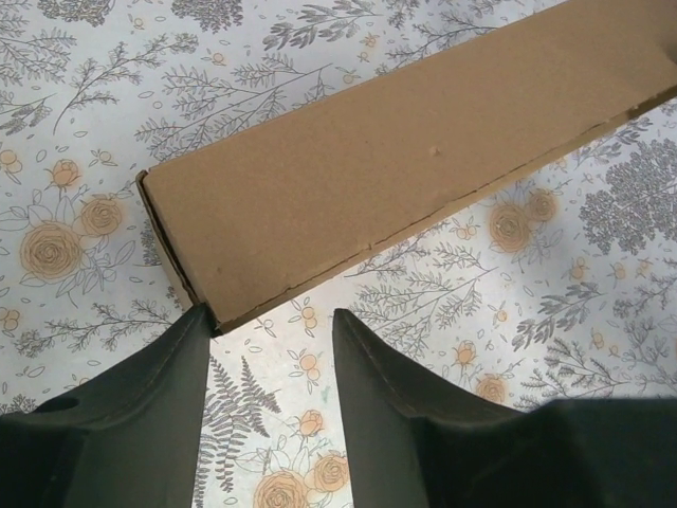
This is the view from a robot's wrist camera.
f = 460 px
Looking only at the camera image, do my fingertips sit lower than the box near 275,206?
Yes

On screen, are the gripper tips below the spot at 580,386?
No

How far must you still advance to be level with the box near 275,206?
1.1 inches

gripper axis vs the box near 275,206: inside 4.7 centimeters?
Yes

